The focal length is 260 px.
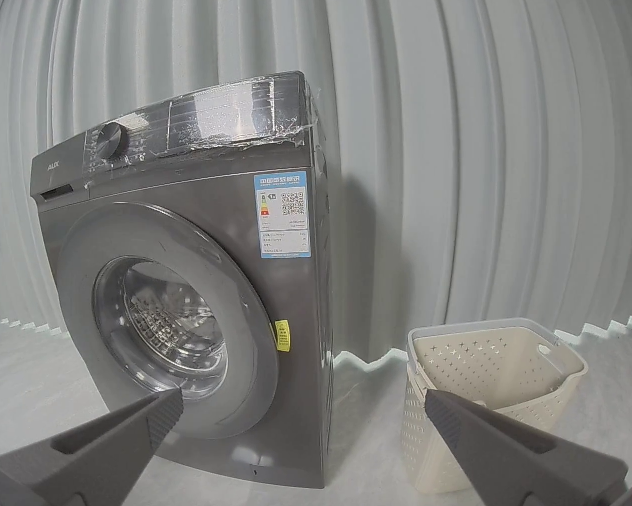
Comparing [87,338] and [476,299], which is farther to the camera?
[476,299]

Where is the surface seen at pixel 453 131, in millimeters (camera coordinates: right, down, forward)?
(451, -395, 756)

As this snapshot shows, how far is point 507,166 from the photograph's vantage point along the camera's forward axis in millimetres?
778

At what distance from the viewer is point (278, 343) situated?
0.378m

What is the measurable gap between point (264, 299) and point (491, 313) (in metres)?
0.971

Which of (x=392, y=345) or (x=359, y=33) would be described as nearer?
(x=359, y=33)

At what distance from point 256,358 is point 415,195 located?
735 mm

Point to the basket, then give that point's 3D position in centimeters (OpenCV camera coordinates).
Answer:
[486,388], at (50.5, 38.8, 62.8)

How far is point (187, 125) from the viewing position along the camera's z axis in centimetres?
30.0

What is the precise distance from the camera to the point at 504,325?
1.948 feet

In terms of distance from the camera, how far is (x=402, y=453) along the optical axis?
579 mm

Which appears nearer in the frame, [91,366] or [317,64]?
[91,366]

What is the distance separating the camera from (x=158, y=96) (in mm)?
772

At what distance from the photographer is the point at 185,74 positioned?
728mm

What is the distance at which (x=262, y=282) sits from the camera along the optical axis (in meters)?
0.354

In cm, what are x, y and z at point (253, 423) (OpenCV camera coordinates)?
(-11.7, 32.7, 43.1)

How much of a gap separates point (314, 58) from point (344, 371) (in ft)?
3.634

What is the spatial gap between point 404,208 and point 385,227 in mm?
102
